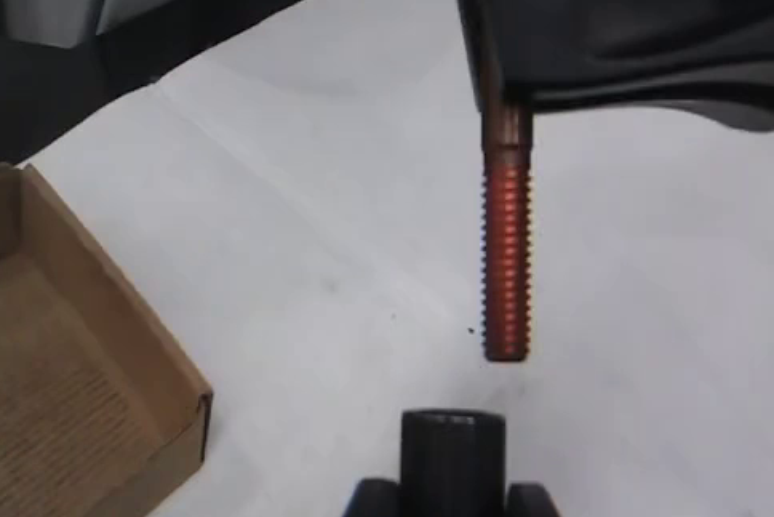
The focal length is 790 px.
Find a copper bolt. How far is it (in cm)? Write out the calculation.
Pixel: (507, 135)
Edge pixels: (507, 103), (507, 360)
Size in the image = 360 − 103 = 257 px
Physical size ≈ 4.0 cm
Distance from the camera = focal length × physical size ÷ size in the image = 790 × 4.0 ÷ 257 = 12.3 cm
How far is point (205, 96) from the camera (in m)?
0.42
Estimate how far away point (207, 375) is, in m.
0.33
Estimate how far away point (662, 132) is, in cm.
49.6
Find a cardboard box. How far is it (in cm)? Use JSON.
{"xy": [69, 407], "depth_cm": 30.2}
